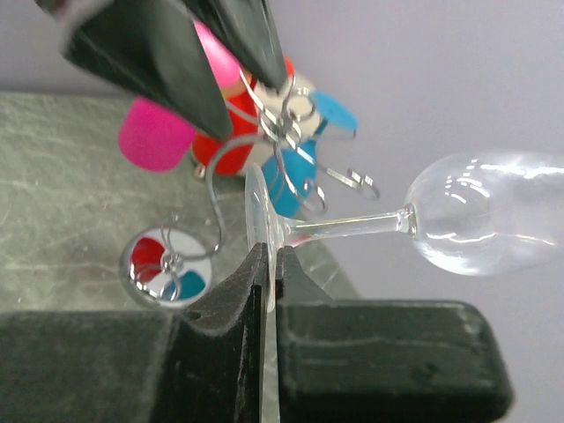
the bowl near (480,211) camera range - 17 centimetres
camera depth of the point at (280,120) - 36 centimetres
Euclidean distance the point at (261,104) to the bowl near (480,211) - 26 centimetres
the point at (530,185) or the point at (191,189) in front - The point at (530,185)
